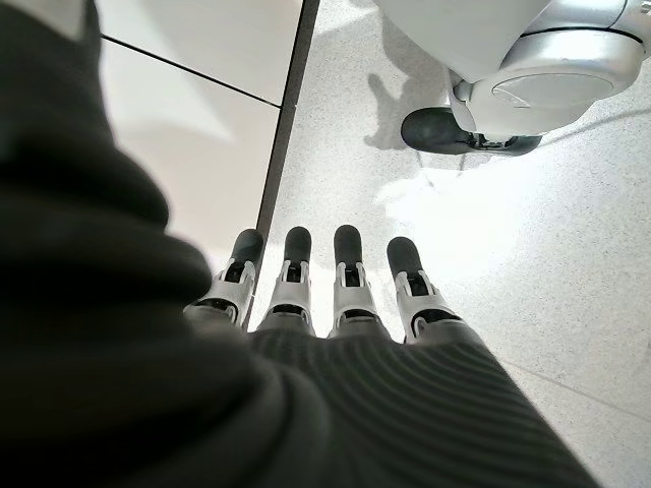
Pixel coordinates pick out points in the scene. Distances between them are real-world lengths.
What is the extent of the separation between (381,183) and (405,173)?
1.54 inches

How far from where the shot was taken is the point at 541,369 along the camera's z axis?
0.44 metres

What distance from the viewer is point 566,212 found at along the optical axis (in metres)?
0.39

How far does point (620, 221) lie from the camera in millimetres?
368

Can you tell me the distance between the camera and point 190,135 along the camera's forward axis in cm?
32.2

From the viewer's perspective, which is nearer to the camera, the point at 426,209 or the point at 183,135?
the point at 183,135

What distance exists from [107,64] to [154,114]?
0.05 m

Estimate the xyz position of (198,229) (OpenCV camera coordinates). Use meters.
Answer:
(-0.126, -0.022, 0.377)

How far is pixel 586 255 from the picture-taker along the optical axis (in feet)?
1.28

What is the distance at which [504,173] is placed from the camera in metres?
0.42

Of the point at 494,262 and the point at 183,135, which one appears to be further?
the point at 494,262

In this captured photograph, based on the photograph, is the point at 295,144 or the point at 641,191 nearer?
the point at 641,191

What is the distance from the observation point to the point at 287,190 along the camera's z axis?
0.57 m

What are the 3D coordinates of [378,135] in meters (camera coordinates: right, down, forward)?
(0.128, -0.179, 0.487)

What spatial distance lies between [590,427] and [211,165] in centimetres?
64.9

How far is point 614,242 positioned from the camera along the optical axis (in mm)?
375

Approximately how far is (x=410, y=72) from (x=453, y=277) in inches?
12.51

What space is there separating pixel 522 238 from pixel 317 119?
365mm

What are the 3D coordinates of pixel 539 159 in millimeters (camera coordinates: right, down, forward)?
(318, -116, 396)

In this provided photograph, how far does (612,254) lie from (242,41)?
0.53 metres

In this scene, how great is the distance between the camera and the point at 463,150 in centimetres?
41.4
